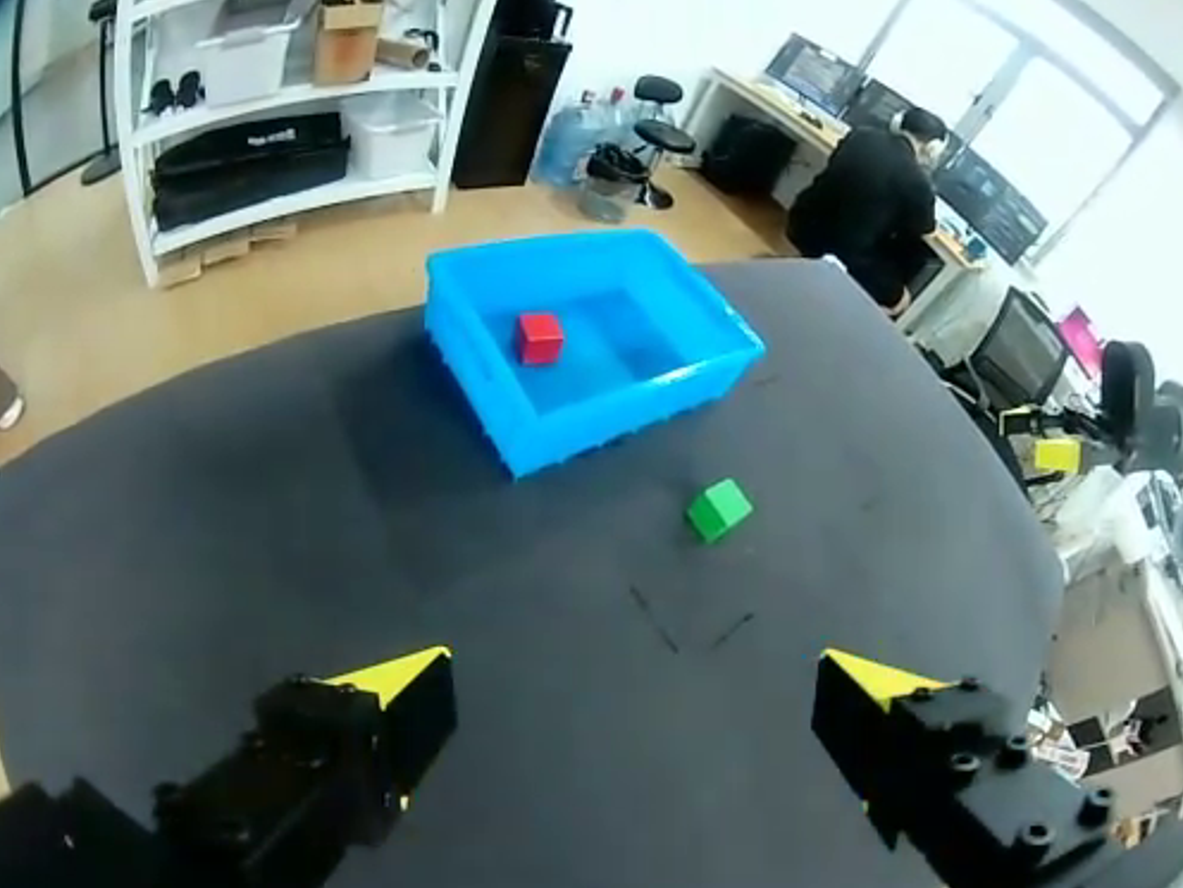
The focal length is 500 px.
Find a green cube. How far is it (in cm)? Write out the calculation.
Position in the image: (723, 504)
Opposite edges: (694, 528), (741, 491)
Apparent span = sqrt((741 - 694)^2 + (528 - 491)^2) = 60 px
Physical span: about 4.3 cm
Depth = focal length * physical span / apparent span = 500 * 4.3 / 60 = 35.8 cm
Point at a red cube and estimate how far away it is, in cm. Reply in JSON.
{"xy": [540, 333], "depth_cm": 36.3}
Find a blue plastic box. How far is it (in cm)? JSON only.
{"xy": [654, 344], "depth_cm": 45.4}
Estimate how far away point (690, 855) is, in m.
0.234
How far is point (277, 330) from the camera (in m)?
1.107
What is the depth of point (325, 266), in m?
1.277
